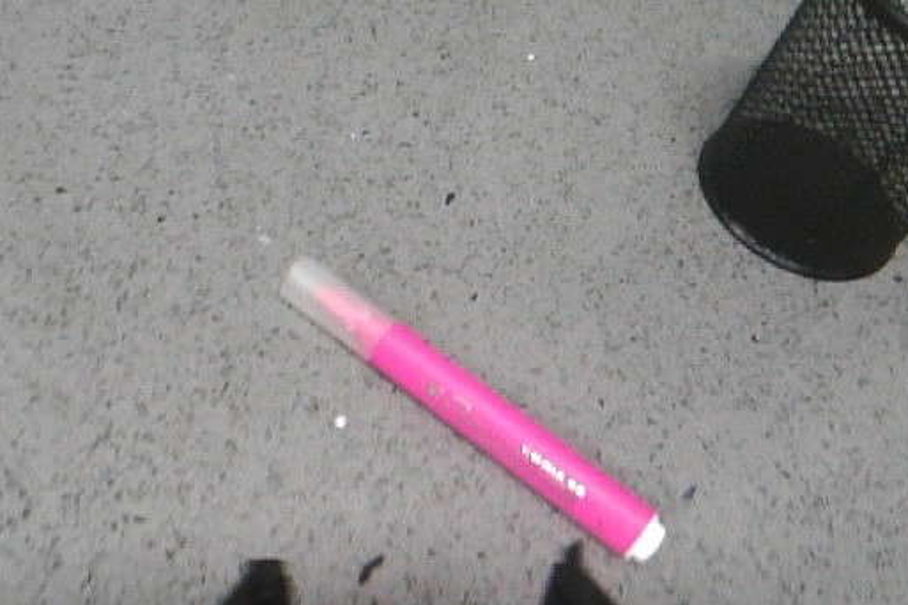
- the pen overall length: 13.4 cm
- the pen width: 1.6 cm
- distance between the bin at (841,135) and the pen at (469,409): 15.5 cm
